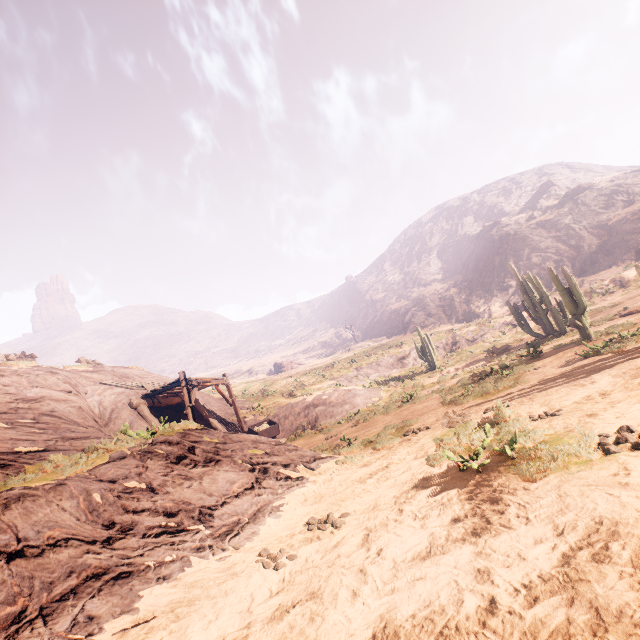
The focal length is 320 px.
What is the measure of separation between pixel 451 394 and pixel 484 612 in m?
12.3

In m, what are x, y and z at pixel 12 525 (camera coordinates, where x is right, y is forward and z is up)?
(-4.22, 4.39, -2.82)

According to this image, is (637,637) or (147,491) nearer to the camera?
(637,637)

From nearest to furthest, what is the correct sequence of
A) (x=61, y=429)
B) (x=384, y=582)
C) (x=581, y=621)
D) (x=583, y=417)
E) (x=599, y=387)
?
(x=581, y=621) < (x=384, y=582) < (x=583, y=417) < (x=599, y=387) < (x=61, y=429)

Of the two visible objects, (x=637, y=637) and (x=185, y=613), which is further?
(x=185, y=613)

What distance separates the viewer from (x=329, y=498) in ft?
21.5

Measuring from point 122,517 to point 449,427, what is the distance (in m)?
7.46

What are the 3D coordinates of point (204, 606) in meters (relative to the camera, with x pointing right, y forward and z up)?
(-1.39, 3.84, -3.44)

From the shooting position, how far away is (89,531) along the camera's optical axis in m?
4.98

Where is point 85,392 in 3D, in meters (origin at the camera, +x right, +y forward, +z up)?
(-10.10, 13.79, -3.12)

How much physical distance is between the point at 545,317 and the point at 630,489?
1901 centimetres

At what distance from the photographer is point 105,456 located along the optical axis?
674 cm

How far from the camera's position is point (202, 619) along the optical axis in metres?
3.65

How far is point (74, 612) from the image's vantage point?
3.77 m

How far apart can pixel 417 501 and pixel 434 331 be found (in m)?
48.3

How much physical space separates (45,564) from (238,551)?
99.4 inches

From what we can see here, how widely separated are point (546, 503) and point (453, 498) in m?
1.30

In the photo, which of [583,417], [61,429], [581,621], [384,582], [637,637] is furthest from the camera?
[61,429]

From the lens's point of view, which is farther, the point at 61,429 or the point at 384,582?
the point at 61,429

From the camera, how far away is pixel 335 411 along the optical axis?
66.9 ft

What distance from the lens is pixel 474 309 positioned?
52.5 m

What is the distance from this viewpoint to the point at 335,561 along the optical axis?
4223 mm

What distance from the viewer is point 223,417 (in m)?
20.7
